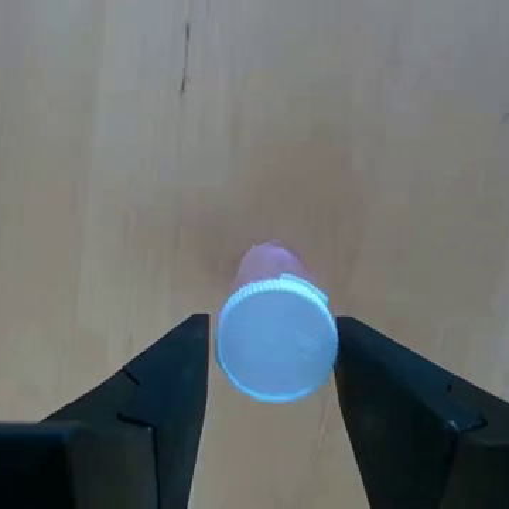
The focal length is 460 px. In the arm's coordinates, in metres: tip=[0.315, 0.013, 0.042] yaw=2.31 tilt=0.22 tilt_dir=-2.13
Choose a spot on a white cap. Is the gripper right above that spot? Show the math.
White cap: pixel (276, 340)
Where the gripper would land: (274, 338)
Gap right in the picture ≈ 0.001 m
Gap up in the picture ≈ 0.006 m
Picture right, in the arm's axes = (cos(yaw), sin(yaw)) = (cos(2.31), sin(2.31)) = (-0.674, 0.739)
Picture up, in the arm's axes = (-sin(yaw), cos(yaw)) = (-0.739, -0.674)
Move = gap right × picture right + gap up × picture up = 0.001 × (-0.674, 0.739) + 0.006 × (-0.739, -0.674) = (-0.005, -0.003) m
Goal = tip + move = (0.315, 0.013) + (-0.005, -0.003) = (0.310, 0.010) m
Distance to move = √((-0.005)² + (-0.003)²) = 0.006 m
Lined up (within 0.02 m)? 0.006 < 0.02, so yes
